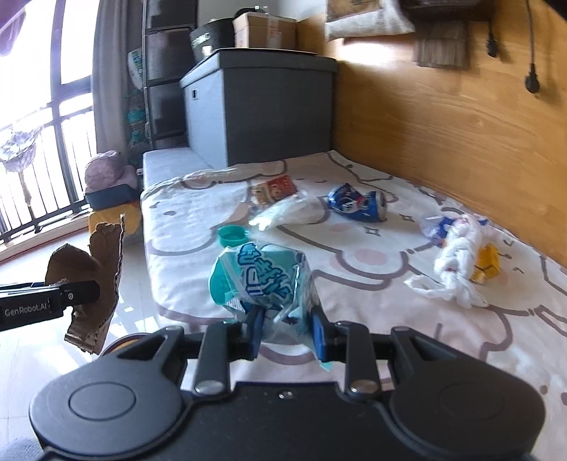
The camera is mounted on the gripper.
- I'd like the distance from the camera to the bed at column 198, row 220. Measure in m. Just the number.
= 0.477
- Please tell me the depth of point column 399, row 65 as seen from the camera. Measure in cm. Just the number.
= 50.8
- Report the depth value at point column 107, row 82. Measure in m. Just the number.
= 1.206
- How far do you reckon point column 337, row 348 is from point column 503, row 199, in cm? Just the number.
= 54.7
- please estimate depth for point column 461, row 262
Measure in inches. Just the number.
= 11.3
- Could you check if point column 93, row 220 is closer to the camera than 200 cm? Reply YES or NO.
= YES
